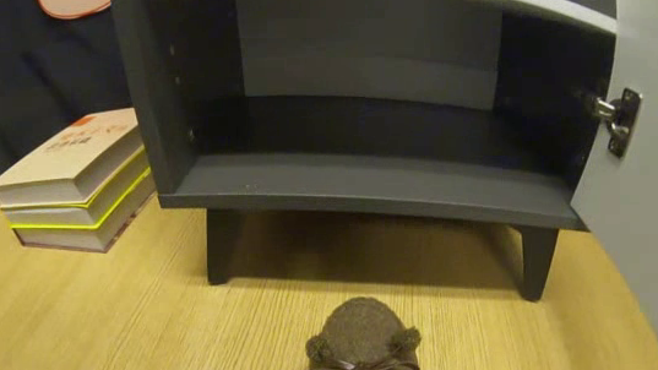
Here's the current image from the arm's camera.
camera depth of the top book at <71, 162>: 38.2 cm.
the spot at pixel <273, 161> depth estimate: 33.3 cm.
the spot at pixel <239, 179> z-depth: 30.2 cm.
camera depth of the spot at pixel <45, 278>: 35.3 cm.
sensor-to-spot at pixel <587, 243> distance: 42.1 cm.
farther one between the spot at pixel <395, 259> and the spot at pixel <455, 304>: The spot at pixel <395, 259>.
